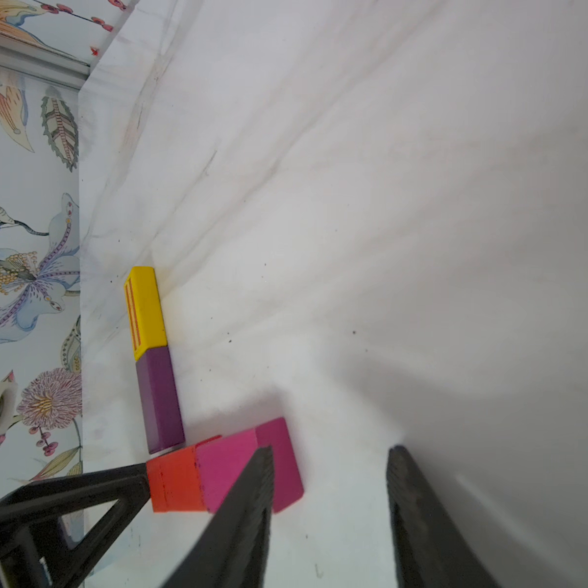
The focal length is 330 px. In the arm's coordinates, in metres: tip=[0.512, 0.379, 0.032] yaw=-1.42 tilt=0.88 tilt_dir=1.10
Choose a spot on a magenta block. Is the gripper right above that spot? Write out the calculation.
Magenta block: at (225, 468)
Where the gripper would land: (359, 453)
Gap right in the image ≈ -0.059 m
Gap up in the image ≈ -0.021 m
Image right, in the arm's axes = (cos(yaw), sin(yaw)) = (cos(-1.42), sin(-1.42)) = (0.150, -0.989)
Image up, in the arm's axes = (-sin(yaw), cos(yaw)) = (0.989, 0.150)
Move = gap right × image right + gap up × image up = -0.059 × (0.150, -0.989) + (-0.021) × (0.989, 0.150) = (-0.030, 0.055) m
Goal = tip + move = (0.512, 0.379) + (-0.030, 0.055) = (0.482, 0.434) m
Length of the move = √((-0.030)² + 0.055²) = 0.063 m
Lined up (within 0.02 m)? 0.063 ≥ 0.02, so no
